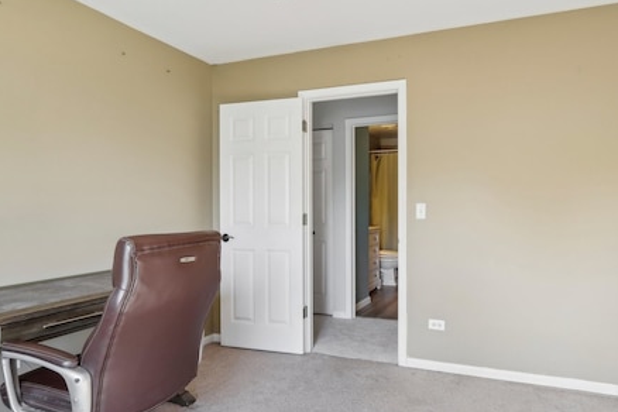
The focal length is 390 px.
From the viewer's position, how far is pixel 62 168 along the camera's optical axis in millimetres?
2530

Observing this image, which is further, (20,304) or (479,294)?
(479,294)

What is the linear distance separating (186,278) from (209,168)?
87.9 inches

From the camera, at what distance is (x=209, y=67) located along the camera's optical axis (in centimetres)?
370

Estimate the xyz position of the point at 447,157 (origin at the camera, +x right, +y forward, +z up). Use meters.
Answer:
(1.02, 2.74, 0.35)

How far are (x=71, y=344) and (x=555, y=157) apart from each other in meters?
3.28

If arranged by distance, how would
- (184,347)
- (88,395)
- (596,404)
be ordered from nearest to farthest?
1. (88,395)
2. (184,347)
3. (596,404)

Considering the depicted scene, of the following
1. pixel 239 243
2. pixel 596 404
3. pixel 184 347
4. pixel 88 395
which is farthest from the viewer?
pixel 239 243

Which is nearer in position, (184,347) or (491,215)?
(184,347)

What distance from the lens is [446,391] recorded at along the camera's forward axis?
2.44m

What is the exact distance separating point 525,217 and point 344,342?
189cm

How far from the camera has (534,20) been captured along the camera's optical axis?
2.48 metres

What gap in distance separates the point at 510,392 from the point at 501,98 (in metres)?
1.96

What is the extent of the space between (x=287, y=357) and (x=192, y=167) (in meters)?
1.79

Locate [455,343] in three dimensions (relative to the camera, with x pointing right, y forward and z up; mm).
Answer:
(1060, 2704, -992)

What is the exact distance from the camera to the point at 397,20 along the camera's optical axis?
268cm

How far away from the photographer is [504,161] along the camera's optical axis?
2.56 m

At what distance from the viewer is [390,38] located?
2.94 meters

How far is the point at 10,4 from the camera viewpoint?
2.32 meters

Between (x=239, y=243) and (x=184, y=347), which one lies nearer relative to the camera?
(x=184, y=347)

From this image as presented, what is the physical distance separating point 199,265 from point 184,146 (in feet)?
6.66

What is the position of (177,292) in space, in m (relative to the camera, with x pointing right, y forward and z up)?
(-0.49, 1.56, -0.33)

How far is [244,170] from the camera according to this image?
342cm
